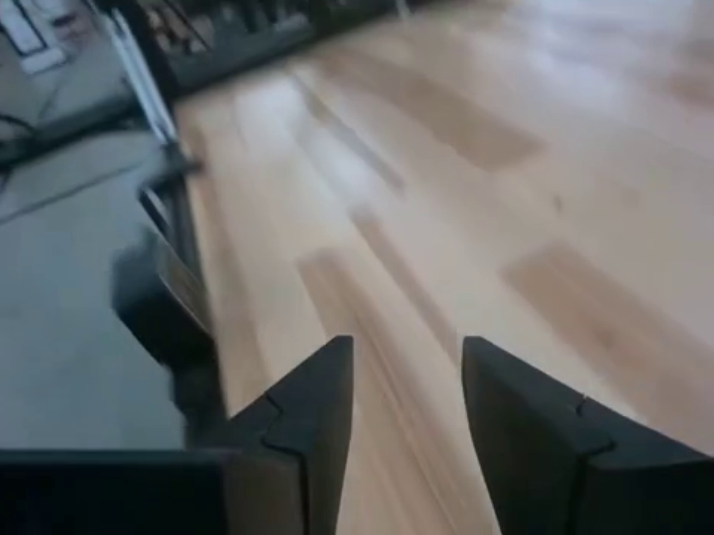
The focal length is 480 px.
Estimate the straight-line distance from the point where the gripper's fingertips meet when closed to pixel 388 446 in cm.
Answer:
9.7

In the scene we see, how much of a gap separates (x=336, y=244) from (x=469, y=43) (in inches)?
12.74

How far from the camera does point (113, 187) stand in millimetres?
529

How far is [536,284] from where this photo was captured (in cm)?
23.2

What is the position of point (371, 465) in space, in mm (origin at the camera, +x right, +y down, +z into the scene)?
(6, 77, 186)

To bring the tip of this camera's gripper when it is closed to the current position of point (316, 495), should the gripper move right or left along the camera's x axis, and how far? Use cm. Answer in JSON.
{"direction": "left", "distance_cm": 1.8}

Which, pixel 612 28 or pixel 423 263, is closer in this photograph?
pixel 423 263

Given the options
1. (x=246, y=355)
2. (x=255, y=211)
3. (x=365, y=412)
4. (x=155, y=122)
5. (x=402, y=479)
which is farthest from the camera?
(x=155, y=122)

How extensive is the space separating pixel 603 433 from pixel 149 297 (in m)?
0.20

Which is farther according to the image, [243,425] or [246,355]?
[246,355]

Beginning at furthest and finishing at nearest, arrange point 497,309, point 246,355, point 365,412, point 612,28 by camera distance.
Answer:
point 612,28
point 246,355
point 497,309
point 365,412

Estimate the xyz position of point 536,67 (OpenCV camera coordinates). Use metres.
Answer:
(0.155, -0.173, 0.414)

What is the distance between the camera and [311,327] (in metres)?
0.25

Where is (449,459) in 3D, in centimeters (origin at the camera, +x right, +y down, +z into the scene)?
(3.5, 7.2, 18.0)

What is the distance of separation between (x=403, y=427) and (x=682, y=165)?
0.22 meters

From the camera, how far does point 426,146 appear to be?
14.27 inches

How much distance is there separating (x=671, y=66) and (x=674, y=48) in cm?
3.2

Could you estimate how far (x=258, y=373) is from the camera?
9.34 inches

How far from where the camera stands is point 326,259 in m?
0.29

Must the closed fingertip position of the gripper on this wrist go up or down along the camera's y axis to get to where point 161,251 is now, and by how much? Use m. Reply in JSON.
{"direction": "up", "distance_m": 0.027}

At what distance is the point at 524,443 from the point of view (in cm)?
7.4

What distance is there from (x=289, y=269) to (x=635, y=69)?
30.7 centimetres

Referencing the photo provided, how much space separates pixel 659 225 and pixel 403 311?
0.14 metres

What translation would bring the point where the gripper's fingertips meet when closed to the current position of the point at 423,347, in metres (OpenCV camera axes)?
(0.019, 0.018, 0.114)

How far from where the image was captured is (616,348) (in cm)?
19.5

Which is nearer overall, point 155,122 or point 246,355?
point 246,355

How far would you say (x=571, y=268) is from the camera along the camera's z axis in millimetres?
234
